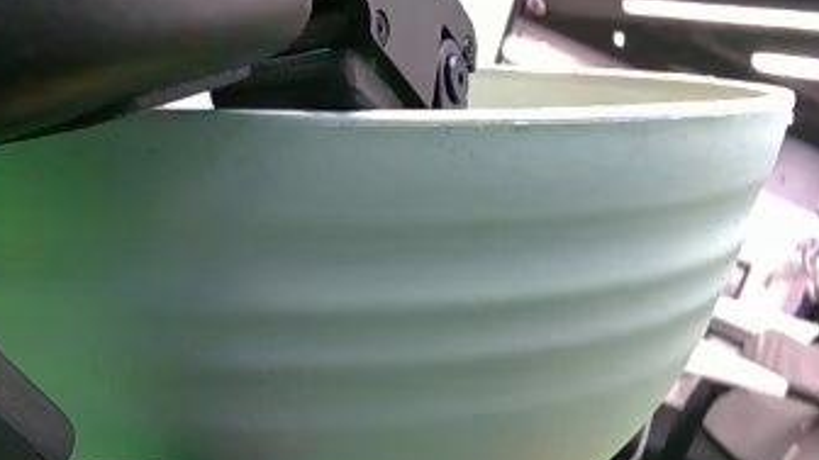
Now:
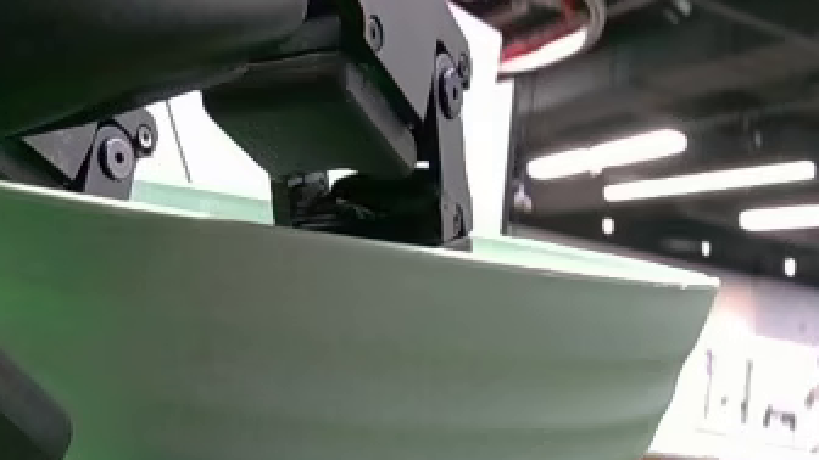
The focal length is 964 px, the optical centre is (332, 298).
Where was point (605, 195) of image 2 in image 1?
[623, 7]
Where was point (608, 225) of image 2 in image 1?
[619, 38]
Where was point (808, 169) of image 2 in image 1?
out of view
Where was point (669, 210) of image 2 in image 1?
[683, 35]
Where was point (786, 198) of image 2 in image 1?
[804, 46]
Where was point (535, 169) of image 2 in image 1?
out of view
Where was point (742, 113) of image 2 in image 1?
out of view
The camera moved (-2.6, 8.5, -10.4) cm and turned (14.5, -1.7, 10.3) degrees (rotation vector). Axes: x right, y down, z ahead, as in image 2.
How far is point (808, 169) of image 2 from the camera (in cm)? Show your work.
Same point in image 1: out of view, so can't triangulate
Depth ≈ 498.3 cm
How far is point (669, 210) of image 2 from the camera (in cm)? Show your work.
Same point in image 1: (683, 35)
Lens distortion: small
With the camera's turn undone = (683, 35) rotated by (-14.5, 1.7, -10.3) degrees = (670, 224)
Parallax in y = 224 − 210 = 14 px
Pixels from centre = 224 − 298 = -74 px
Depth = (focal length × move down − pixels from centre × move ahead) / parallax = (964 × 8.5 − (-74) × (-10.4)) / 14 = (8194 − 769.6) / 14 = 7424.4 / 14 = 530.3 cm
